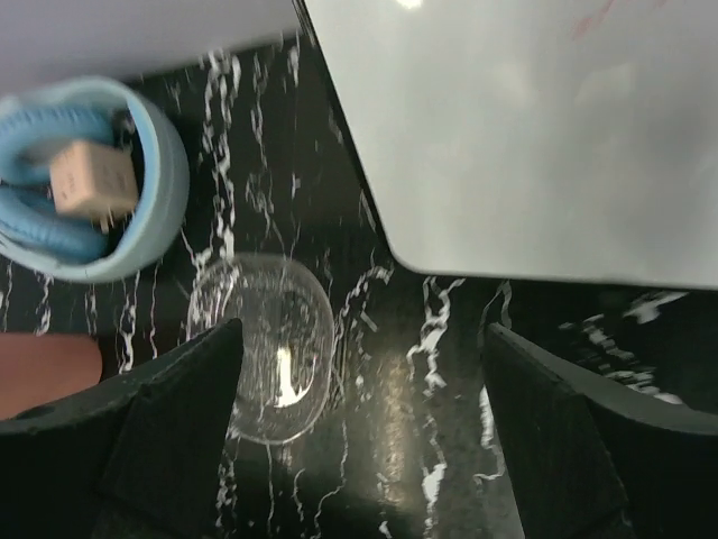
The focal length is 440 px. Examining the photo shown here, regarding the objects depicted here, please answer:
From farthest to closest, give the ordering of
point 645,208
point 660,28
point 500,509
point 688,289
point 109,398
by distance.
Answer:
point 500,509 > point 688,289 > point 645,208 > point 660,28 > point 109,398

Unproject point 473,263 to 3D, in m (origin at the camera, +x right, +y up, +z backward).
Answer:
(0.066, 0.006, -0.261)

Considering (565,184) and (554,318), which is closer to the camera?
(565,184)

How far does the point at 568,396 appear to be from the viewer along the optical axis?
85 mm

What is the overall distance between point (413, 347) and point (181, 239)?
0.247 meters

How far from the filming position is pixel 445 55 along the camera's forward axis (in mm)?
180

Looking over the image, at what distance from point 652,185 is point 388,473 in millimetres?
243

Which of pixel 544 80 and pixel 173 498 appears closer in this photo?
pixel 173 498

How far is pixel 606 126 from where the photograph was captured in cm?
17.7

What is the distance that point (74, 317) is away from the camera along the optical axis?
1.586 ft

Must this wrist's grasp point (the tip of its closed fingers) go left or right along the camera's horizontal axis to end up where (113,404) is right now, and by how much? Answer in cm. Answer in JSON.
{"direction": "left", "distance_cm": 4.4}

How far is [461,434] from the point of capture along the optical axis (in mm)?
289

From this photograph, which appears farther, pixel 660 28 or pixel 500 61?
pixel 500 61

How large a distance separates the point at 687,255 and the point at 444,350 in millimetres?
147

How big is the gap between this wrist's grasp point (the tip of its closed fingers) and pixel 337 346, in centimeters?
18.9

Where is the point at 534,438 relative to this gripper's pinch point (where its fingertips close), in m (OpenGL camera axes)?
(0.042, -0.019, 0.046)

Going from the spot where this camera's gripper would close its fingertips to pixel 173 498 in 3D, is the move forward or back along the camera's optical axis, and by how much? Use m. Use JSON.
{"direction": "back", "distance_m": 0.053}

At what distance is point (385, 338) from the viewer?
12.47 inches

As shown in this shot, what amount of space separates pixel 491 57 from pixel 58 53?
1.442 ft

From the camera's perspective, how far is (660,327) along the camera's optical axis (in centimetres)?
24.3

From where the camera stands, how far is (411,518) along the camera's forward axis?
0.302 m

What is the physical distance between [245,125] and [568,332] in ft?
1.004

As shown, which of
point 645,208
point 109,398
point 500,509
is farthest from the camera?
point 500,509

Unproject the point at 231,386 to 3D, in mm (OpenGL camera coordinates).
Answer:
(-42, -36, -139)

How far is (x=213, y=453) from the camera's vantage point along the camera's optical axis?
0.401ft

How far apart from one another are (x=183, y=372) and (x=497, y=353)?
0.285 feet

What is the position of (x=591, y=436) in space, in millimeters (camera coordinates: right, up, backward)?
(40, -29, -77)
